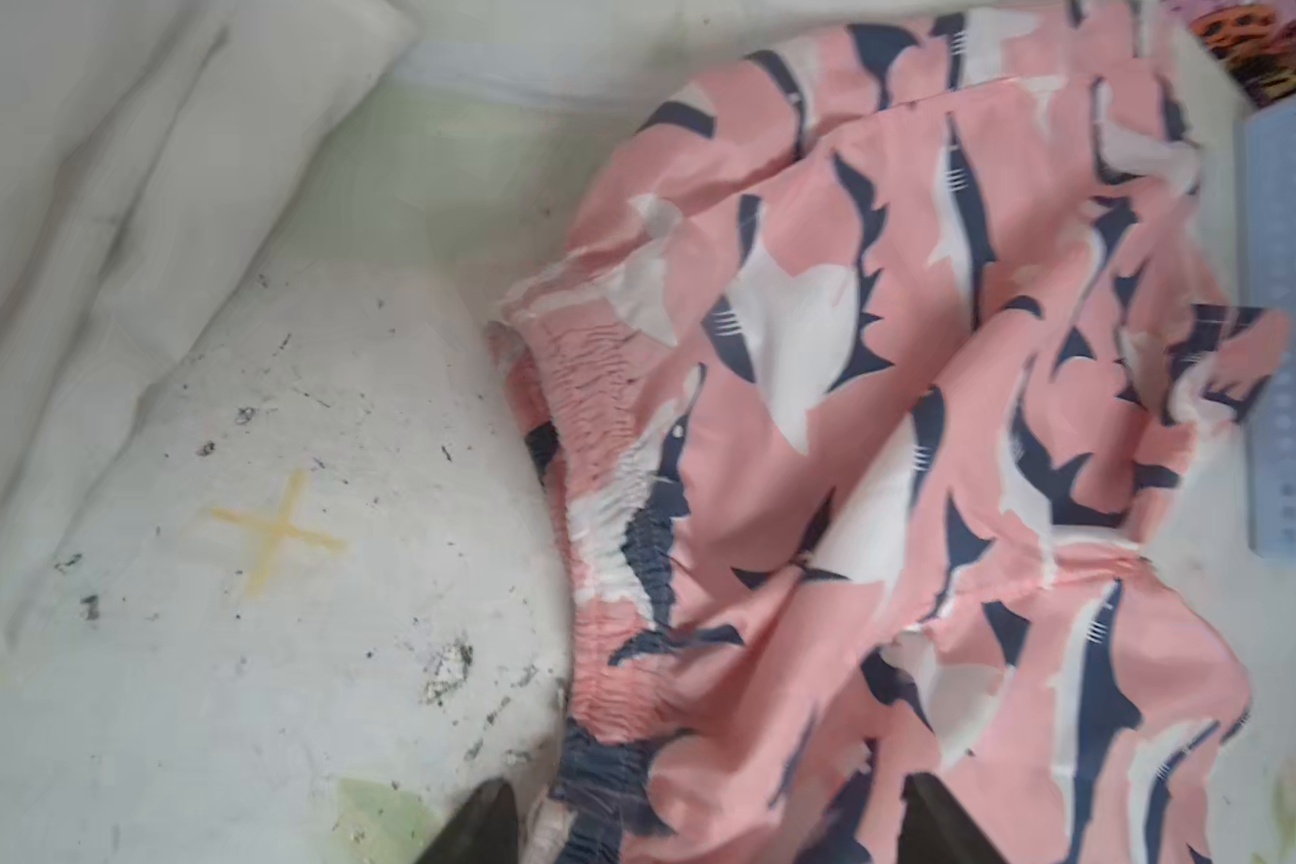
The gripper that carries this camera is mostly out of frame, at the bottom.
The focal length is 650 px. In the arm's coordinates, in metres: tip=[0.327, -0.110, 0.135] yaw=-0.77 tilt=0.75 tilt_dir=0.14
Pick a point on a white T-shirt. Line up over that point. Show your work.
White T-shirt: at (58, 239)
Going straight down, the gripper lands at: (502, 662)
Error right in the picture ≈ -0.102 m
Error up in the picture ≈ 0.098 m
Picture right, in the arm's axes = (cos(yaw), sin(yaw)) = (cos(-0.77), sin(-0.77)) = (0.718, -0.696)
Picture up, in the arm's axes = (-sin(yaw), cos(yaw)) = (0.696, 0.718)
Move = error right * picture right + error up * picture up = -0.102 * (0.718, -0.696) + 0.098 * (0.696, 0.718) = (-0.005, 0.141) m
Goal = tip + move = (0.327, -0.110) + (-0.005, 0.141) = (0.322, 0.031) m
Length of the move = sqrt((-0.005)^2 + 0.141^2) = 0.141 m
Lined up before moving (within 0.02 m)? 0.141 >= 0.02, so no
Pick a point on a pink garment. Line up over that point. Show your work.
Pink garment: at (913, 491)
Going straight down, the gripper lands at: (502, 662)
Error right in the picture ≈ 0.134 m
Error up in the picture ≈ 0.051 m
Picture right, in the arm's axes = (cos(yaw), sin(yaw)) = (cos(-0.77), sin(-0.77)) = (0.718, -0.696)
Picture up, in the arm's axes = (-sin(yaw), cos(yaw)) = (0.696, 0.718)
Move = error right * picture right + error up * picture up = 0.134 * (0.718, -0.696) + 0.051 * (0.696, 0.718) = (0.132, -0.057) m
Goal = tip + move = (0.327, -0.110) + (0.132, -0.057) = (0.459, -0.167) m
Length of the move = sqrt(0.132^2 + (-0.057)^2) = 0.144 m
Lined up before moving (within 0.02 m)? 0.144 >= 0.02, so no
